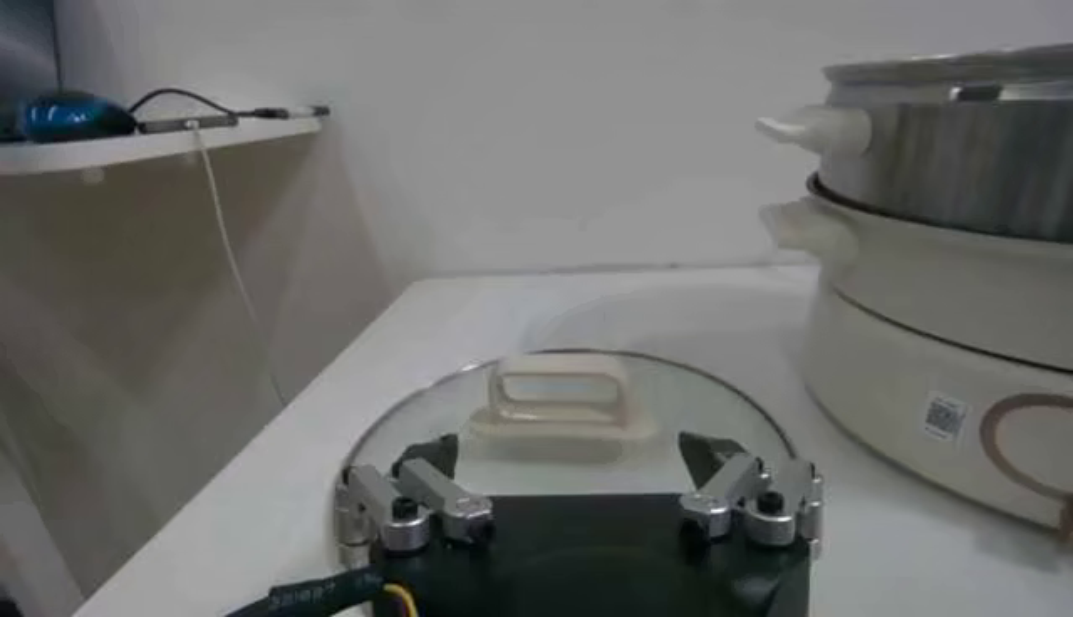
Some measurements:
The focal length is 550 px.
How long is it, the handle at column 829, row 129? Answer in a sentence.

I make the handle at column 829, row 129 about 2.3 inches.

